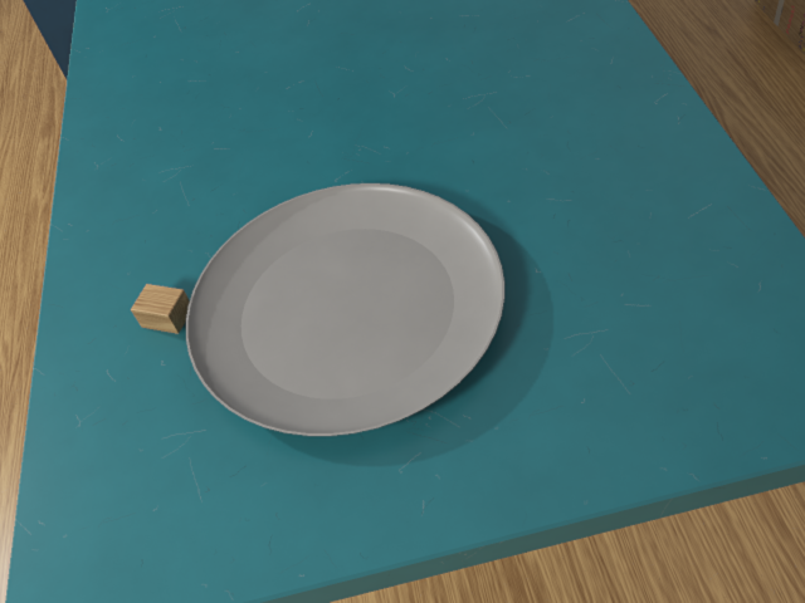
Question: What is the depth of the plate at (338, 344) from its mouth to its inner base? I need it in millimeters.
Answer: ~15mm

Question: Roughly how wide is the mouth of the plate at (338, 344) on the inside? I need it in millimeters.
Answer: ~231mm

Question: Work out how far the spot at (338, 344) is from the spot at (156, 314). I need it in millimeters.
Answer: ~138mm

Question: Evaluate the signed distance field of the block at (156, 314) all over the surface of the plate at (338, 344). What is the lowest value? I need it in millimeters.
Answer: ~5mm

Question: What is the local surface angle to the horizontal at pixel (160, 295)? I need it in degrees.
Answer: ~0 degrees

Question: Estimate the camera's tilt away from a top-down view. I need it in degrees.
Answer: ~40 degrees

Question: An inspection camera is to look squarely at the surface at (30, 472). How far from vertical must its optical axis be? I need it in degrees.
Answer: ~0 degrees

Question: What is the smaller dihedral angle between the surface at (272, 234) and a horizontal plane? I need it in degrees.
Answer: ~19 degrees

